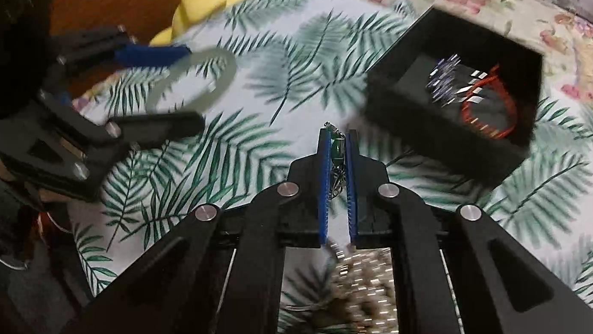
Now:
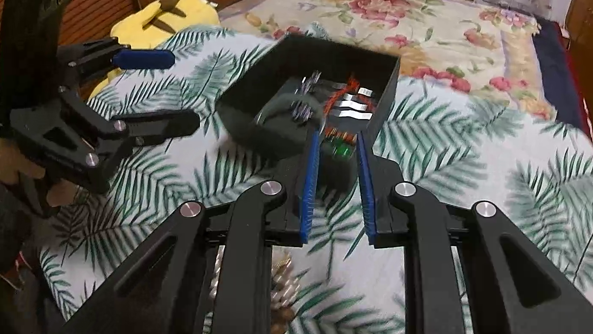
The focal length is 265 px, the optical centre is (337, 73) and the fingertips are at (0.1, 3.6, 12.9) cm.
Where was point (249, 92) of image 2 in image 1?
[393, 64]
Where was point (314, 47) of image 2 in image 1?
[458, 27]
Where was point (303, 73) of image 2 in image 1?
[438, 52]
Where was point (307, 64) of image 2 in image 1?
[444, 44]
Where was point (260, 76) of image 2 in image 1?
[405, 48]
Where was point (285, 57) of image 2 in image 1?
[429, 32]
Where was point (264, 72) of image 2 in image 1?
[408, 45]
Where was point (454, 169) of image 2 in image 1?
[572, 174]
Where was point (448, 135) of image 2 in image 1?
[567, 140]
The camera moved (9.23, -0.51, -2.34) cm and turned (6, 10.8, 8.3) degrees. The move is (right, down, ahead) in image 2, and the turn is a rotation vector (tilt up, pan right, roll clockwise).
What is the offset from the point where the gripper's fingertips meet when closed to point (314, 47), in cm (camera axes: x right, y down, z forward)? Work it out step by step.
Match in image 1: (458, 27)
Lens distortion: too large to triangulate
Depth: about 28.7 cm
Right of the camera = (x - centre x) * depth / focal length = (314 - 337) * 28.7 / 265 = -2.5 cm
Down from the camera = (y - centre y) * depth / focal length = (47 - 73) * 28.7 / 265 = -2.8 cm
Offset = (right, down, depth) - fingertips = (-2.5, -2.8, 28.7) - (0.1, 3.6, 12.9) = (-2.6, -6.4, 15.8) cm
Between the fingers? no
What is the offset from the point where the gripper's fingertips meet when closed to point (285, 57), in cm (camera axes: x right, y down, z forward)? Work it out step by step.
Match in image 1: (429, 32)
Lens distortion: small
Without the rotation = (429, 32) rotated by (-6, -10.8, -8.3) degrees = (371, 53)
Disparity in x = 371 - 285 = 86 px
Pixels from centre = 371 - 337 = 34 px
Depth = (focal length * move right - pixels from centre * move ahead) / disparity = (265 * 9.23 - 34 * (-2.34)) / 86 = (2445.95 - (-79.56)) / 86 = 2525.51 / 86 = 29.4 cm
Right of the camera: about -5.9 cm
Down from the camera: about -1.7 cm
Offset = (right, down, depth) - fingertips = (-5.9, -1.7, 29.4) - (0.1, 3.6, 12.9) = (-6.0, -5.3, 16.5) cm
Between the fingers? no
